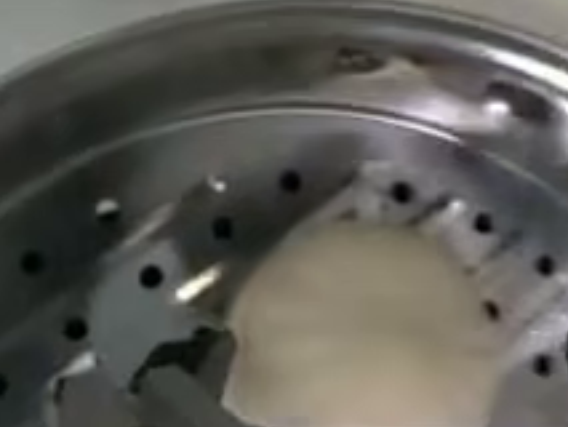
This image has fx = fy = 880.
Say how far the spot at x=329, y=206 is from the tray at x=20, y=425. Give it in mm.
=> Approx. 111 mm.
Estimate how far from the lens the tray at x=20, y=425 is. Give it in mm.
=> Approx. 268 mm.
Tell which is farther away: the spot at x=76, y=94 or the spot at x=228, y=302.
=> The spot at x=228, y=302.
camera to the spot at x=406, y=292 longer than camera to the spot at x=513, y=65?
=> Yes.
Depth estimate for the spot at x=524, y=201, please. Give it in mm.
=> Approx. 256 mm.
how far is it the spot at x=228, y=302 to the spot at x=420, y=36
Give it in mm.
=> Approx. 105 mm.
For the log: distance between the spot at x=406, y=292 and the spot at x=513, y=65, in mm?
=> Approx. 86 mm.
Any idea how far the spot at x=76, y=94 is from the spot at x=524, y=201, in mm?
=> Approx. 131 mm.
